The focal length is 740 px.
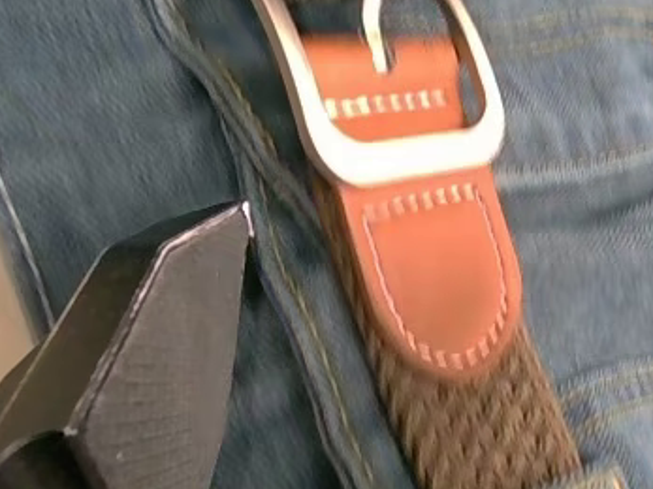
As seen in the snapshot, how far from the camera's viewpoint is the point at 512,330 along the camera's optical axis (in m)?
0.12

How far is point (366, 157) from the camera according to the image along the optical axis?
109mm

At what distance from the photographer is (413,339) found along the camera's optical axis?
108mm

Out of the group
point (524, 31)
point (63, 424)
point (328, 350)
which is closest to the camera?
point (63, 424)

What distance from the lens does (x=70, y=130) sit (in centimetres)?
11.5

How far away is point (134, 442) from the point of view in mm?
68

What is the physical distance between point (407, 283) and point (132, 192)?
0.04m

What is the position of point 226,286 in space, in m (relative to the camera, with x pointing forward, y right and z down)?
(0.093, -0.012, 0.005)

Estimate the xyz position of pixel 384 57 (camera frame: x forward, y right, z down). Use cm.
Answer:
(11.6, 0.9, -2.9)

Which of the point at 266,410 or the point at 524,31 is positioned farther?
the point at 524,31

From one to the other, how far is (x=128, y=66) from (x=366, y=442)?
0.223ft

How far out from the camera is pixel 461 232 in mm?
115

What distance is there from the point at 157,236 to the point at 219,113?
4.0 cm

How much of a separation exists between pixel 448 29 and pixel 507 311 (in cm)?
5.1

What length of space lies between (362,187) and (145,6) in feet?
0.15

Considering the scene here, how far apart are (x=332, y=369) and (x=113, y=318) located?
4.5 cm

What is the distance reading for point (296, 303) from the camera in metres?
0.11

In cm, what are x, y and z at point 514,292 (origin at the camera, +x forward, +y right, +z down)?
(11.7, 3.0, 0.8)

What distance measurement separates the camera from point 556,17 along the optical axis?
16.8cm

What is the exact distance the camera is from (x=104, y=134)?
116 millimetres

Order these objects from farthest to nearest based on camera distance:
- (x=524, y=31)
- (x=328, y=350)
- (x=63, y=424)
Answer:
(x=524, y=31), (x=328, y=350), (x=63, y=424)

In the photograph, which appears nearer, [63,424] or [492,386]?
[63,424]

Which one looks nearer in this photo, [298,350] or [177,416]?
[177,416]
